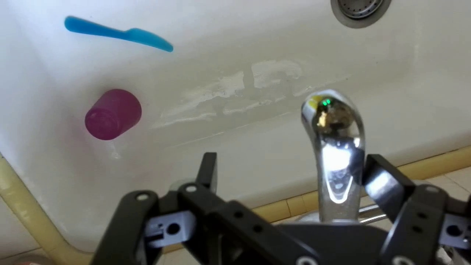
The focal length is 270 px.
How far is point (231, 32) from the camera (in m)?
0.470
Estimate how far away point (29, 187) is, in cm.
38.0
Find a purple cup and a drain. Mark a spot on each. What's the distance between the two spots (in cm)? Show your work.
Purple cup: at (113, 115), depth ≈ 42.6 cm
Drain: at (357, 13), depth ≈ 48.1 cm
Difference across the image ≈ 45.0 cm
Depth difference = 48.1 - 42.6 = 5.5 cm
Total distance = √(difference across the image² + depth difference²) = √(45.0² + 5.5²) = 45.3 cm
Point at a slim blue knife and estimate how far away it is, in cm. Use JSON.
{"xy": [77, 25], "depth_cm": 44.2}
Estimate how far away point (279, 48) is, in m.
0.488
